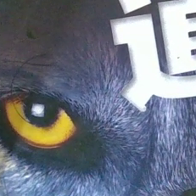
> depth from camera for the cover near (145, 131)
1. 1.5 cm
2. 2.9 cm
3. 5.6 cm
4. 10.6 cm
4
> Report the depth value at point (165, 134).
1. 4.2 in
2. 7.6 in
1
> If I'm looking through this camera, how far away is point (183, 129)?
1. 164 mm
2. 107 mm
2
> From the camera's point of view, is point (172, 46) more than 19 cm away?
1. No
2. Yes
1
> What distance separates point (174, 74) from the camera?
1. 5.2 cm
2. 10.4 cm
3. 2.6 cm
2
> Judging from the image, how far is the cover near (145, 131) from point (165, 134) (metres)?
0.007 m.
